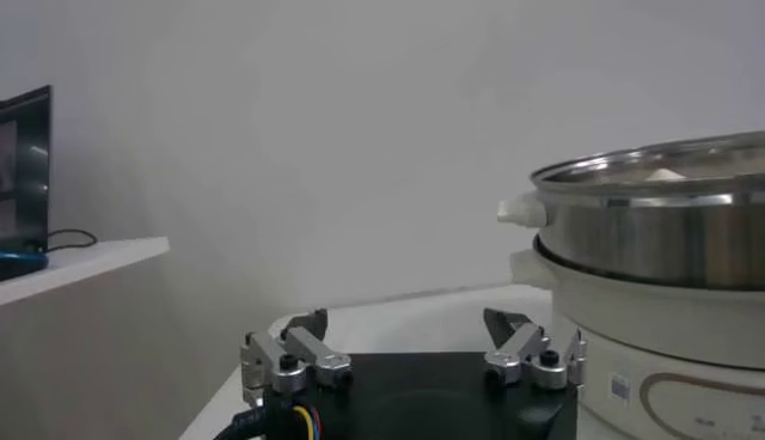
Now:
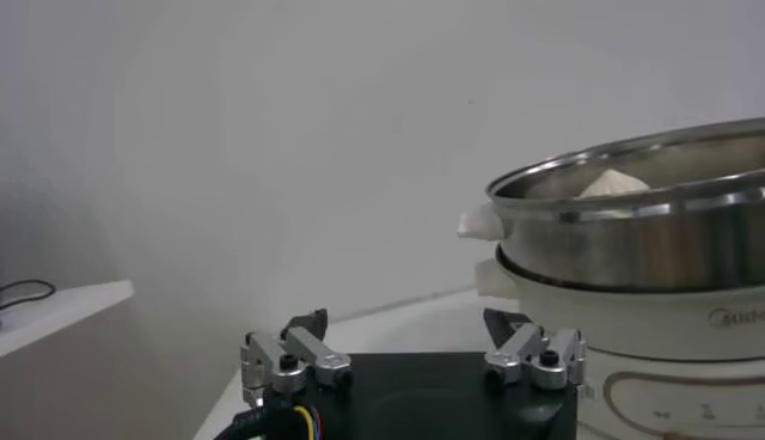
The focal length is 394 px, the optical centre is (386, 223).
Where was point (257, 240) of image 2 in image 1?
[289, 216]
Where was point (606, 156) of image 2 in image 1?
[660, 156]
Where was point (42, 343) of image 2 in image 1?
[79, 295]
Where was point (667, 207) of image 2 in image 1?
[729, 197]
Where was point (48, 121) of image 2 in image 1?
[105, 83]
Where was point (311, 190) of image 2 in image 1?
[346, 171]
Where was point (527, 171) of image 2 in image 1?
[575, 164]
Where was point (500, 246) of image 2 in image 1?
[538, 237]
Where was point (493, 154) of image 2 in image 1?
[534, 151]
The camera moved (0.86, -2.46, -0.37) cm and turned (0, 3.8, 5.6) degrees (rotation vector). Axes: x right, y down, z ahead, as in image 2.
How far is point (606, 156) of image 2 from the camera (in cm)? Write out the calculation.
Same point in image 1: (660, 156)
Lens distortion: small
With the camera's turn undone = (660, 156) rotated by (0, -3.8, -5.6) degrees = (616, 135)
Disparity in y = 135 - 156 = -21 px
Pixels from centre = 135 - 223 = -88 px
Depth = (focal length * move down - pixels from centre * move ahead) / disparity = (394 * (-2.46) - (-88) * (-0.37)) / (-21) = (-969.24 - 32.56) / (-21) = -1001.8 / (-21) = 47.7 cm
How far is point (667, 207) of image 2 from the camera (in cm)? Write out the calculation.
Same point in image 1: (729, 197)
Lens distortion: small
With the camera's turn undone = (729, 197) rotated by (0, -3.8, -5.6) degrees = (682, 168)
Disparity in y = 168 - 207 = -39 px
Pixels from centre = 168 - 223 = -55 px
Depth = (focal length * move down - pixels from centre * move ahead) / disparity = (394 * (-2.46) - (-55) * (-0.37)) / (-39) = (-969.24 - 20.35) / (-39) = -989.59 / (-39) = 25.4 cm
